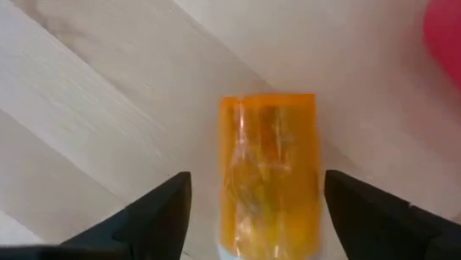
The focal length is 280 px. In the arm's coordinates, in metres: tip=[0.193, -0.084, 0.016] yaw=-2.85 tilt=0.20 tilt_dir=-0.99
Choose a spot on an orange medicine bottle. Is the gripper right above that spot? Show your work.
Orange medicine bottle: pixel (269, 185)
Spot straight below the gripper: (263, 184)
Gap right in the image ≈ 0.002 m
Gap up in the image ≈ 0.003 m
Image right, in the arm's axes = (cos(yaw), sin(yaw)) = (cos(-2.85), sin(-2.85)) = (-0.958, -0.287)
Image up, in the arm's axes = (-sin(yaw), cos(yaw)) = (0.287, -0.958)
Move = gap right × image right + gap up × image up = 0.002 × (-0.958, -0.287) + 0.003 × (0.287, -0.958) = (-0.001, -0.003) m
Target = tip + move = (0.193, -0.084) + (-0.001, -0.003) = (0.192, -0.087) m
Distance to move = √((-0.001)² + (-0.003)²) = 0.003 m
Lined up (within 0.02 m)? 0.003 < 0.02, so yes
